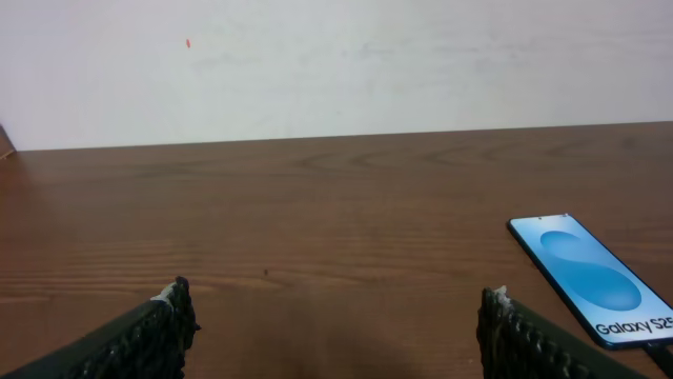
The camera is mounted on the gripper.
Prompt: Estimate the vertical offset, in the end effector's frame, from the end-effector axis to the phone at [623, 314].
1: down: 13.7 cm
2: up: 13.7 cm
Response: 1: down: 13.7 cm

Prompt: Would you say the phone is left or right of the gripper?
1: right
2: left
Response: 1: right

Prompt: how far ahead along the gripper direction is the phone
1: 13.0 cm
2: 51.1 cm
3: 25.8 cm
Response: 1: 13.0 cm

